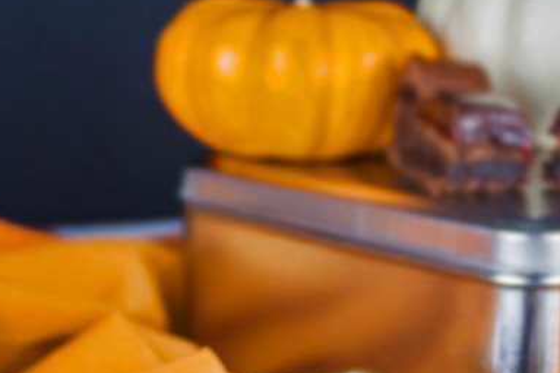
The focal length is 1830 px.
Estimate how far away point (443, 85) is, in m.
0.506
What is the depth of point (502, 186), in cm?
48.8
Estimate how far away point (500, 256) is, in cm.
44.3
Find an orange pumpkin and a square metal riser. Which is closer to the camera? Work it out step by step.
Orange pumpkin: at (287, 73), depth ≈ 52.0 cm
Square metal riser: at (459, 318), depth ≈ 45.5 cm
Comparison: 45.5 < 52.0
Closer to the camera: square metal riser
